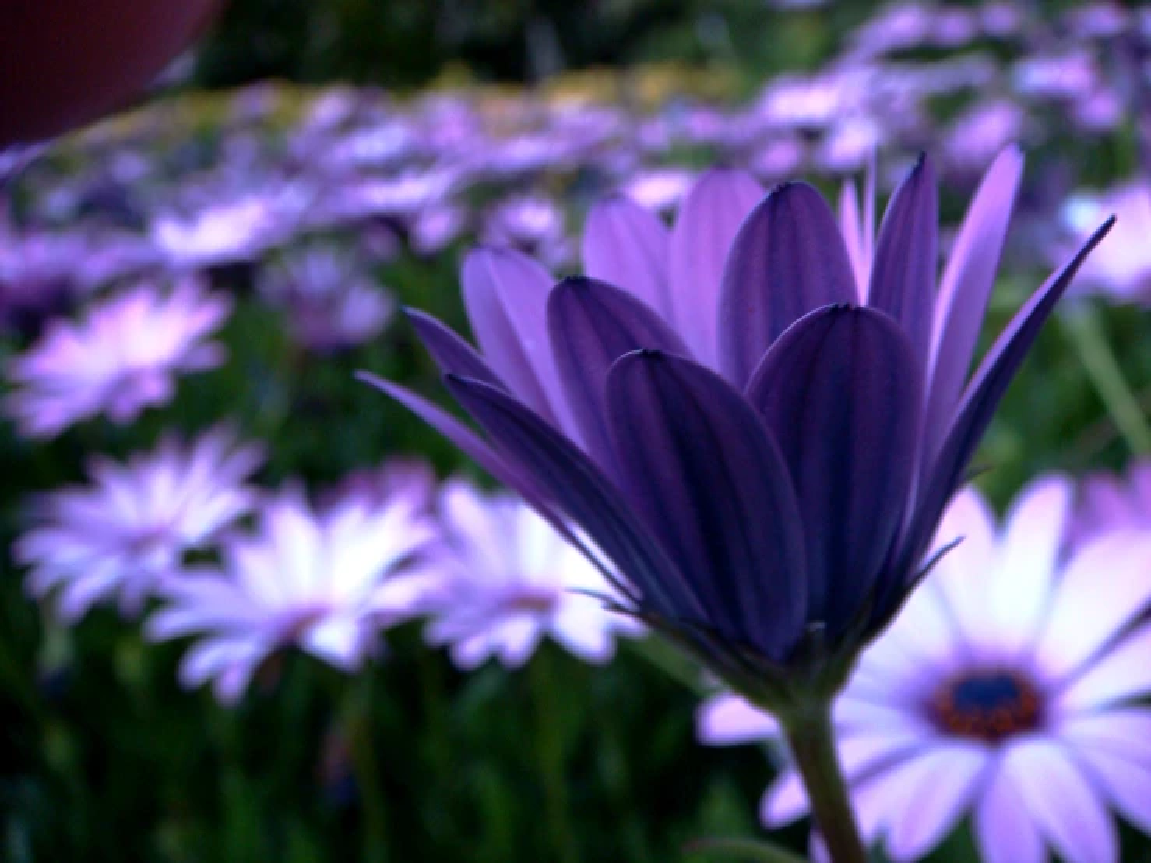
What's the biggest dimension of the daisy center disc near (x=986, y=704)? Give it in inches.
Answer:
Approximately 0.5 inches.
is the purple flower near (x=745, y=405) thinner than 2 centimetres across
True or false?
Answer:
false
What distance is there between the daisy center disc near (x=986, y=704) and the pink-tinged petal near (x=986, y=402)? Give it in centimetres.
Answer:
That's roughly 8.3 centimetres.
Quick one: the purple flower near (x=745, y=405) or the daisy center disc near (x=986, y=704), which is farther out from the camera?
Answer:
That would be the daisy center disc.
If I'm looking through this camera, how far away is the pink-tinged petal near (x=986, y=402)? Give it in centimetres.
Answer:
Looks like 10.9 centimetres.
